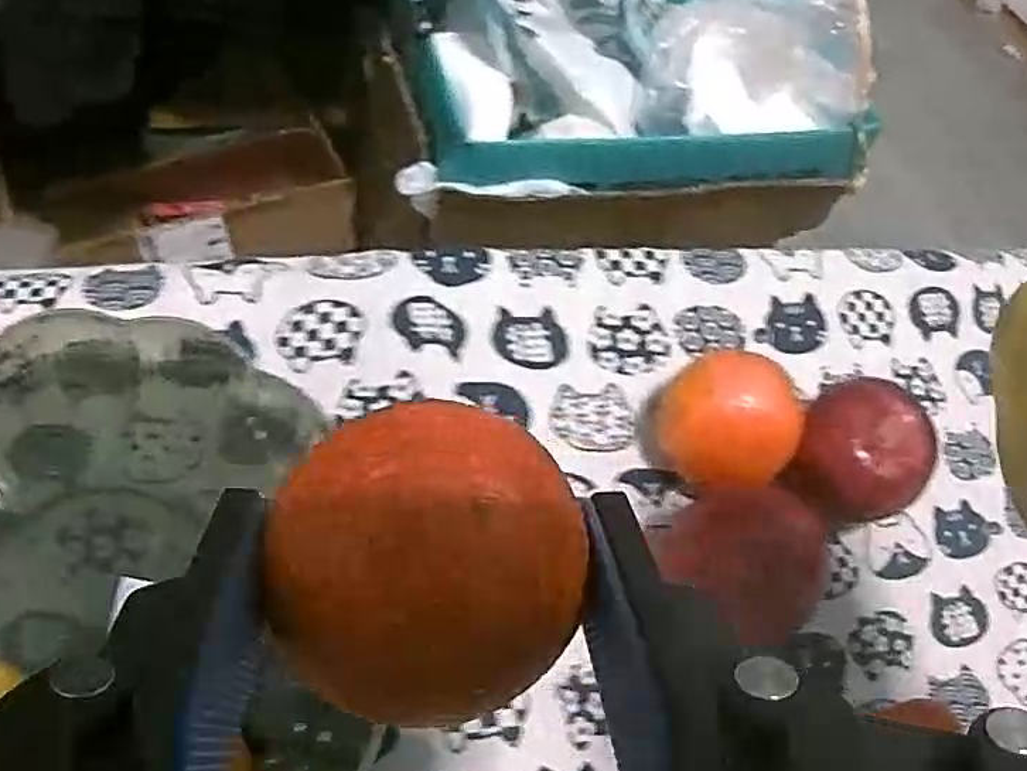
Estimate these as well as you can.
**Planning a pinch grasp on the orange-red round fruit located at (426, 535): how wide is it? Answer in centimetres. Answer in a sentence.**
A grasp on the orange-red round fruit located at (426, 535) requires a jaw opening of about 4.0 centimeters.

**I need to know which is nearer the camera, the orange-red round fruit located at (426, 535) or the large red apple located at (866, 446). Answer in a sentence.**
Measured from the camera, the closer of the orange-red round fruit located at (426, 535) and the large red apple located at (866, 446) is the orange-red round fruit.

